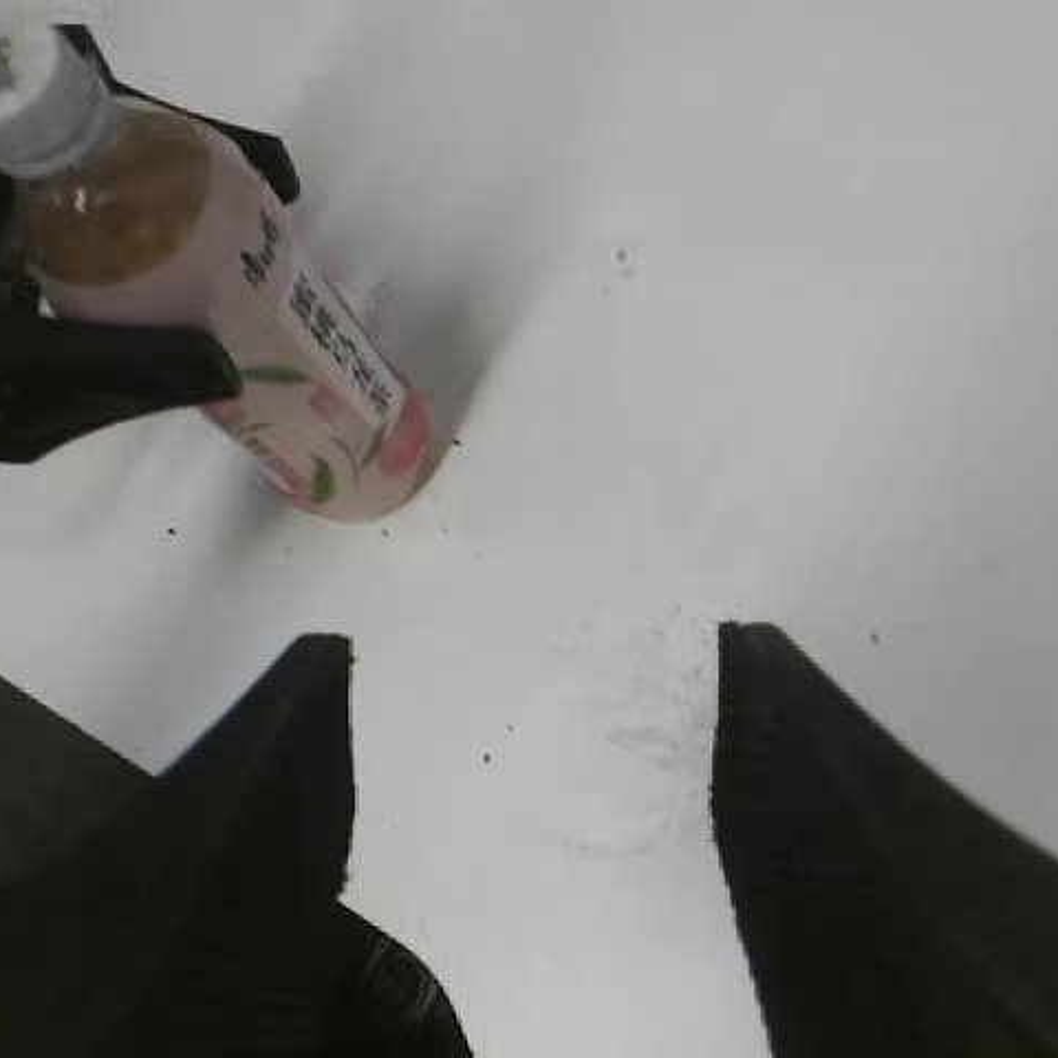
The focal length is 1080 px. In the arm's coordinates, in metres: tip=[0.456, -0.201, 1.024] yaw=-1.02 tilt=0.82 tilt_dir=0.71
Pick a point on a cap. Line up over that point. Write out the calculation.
Cap: pixel (34, 104)
Going straight down, the gripper lands at: (653, 848)
Gap right in the picture ≈ -0.116 m
Gap up in the picture ≈ 0.147 m
Picture right, in the arm's axes = (cos(yaw), sin(yaw)) = (cos(-1.02), sin(-1.02)) = (0.523, -0.852)
Picture up, in the arm's axes = (-sin(yaw), cos(yaw)) = (0.852, 0.523)
Move = gap right × picture right + gap up × picture up = -0.116 × (0.523, -0.852) + 0.147 × (0.852, 0.523) = (0.065, 0.176) m
Goal = tip + move = (0.456, -0.201) + (0.065, 0.176) = (0.521, -0.025) m
Distance to move = √(0.065² + 0.176²) = 0.188 m
Lined up before the move (within 0.02 m)? 0.188 ≥ 0.02, so no
